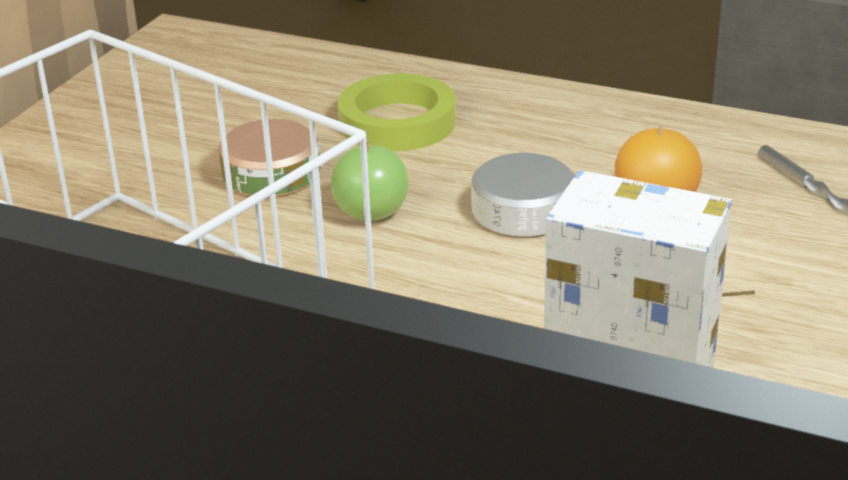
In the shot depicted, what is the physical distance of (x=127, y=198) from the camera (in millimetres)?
1179

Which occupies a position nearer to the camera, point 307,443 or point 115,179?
point 307,443

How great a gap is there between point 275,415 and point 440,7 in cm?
293.2

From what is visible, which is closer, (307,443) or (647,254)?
(307,443)

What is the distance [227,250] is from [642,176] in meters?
0.335

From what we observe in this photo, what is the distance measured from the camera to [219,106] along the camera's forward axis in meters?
1.040

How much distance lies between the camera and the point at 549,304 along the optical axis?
0.881 meters

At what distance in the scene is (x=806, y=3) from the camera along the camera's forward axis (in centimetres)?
236.5

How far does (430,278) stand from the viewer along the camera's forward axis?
107.9cm

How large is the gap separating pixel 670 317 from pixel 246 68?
67.5 cm

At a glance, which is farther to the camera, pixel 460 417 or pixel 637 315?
pixel 637 315

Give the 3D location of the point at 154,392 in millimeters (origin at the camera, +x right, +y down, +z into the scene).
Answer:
(-102, 58, 530)

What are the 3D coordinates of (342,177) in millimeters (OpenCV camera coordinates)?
(-65, -50, 1121)

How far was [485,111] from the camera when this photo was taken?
1.306 meters

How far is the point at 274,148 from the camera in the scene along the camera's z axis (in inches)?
46.70

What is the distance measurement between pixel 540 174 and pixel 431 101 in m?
0.203

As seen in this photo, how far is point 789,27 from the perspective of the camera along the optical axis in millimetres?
2399

